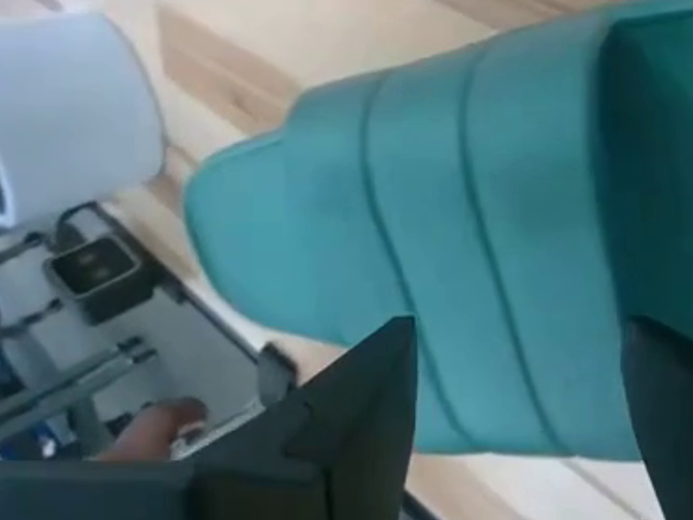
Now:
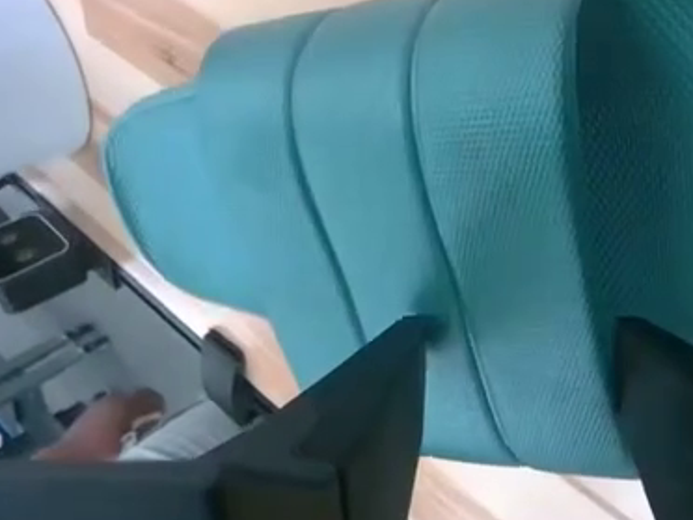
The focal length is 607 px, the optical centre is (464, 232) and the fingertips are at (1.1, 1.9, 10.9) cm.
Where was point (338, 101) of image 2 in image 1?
[405, 146]
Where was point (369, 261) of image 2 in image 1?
[432, 282]
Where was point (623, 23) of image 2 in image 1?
[638, 67]
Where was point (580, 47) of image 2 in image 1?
[602, 91]
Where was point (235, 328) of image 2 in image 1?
[291, 343]
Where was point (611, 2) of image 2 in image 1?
[628, 49]
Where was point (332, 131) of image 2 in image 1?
[401, 170]
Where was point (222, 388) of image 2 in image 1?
[275, 397]
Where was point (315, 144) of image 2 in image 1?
[387, 182]
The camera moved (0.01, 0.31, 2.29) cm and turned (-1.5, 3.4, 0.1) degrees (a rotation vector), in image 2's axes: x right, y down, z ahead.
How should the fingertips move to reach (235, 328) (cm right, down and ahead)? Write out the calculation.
Same point in image 1: (291, 343)
Lens distortion: small
Without the rotation = (291, 343) rotated by (1.5, -3.4, -0.1) degrees = (252, 329)
Shift in x = 252 - 235 = 17 px
Pixels from centre = 252 - 464 = -212 px
Depth = (focal length * move right - pixels from centre * move ahead) / shift = (607 * 0.01 - (-212) * 2.29) / 17 = (6.07 - (-485.48)) / 17 = 491.55 / 17 = 28.9 cm
Right of the camera = (x - centre x) * depth / focal length = (235 - 464) * 28.9 / 607 = -10.9 cm
Down from the camera = (y - centre y) * depth / focal length = (328 - 232) * 28.9 / 607 = 4.6 cm
Offset = (right, down, depth) - fingertips = (-10.9, 4.6, 28.9) - (1.1, 1.9, 10.9) = (-12.0, 2.7, 18.0) cm
If I closed now, would that point be between the fingertips? no
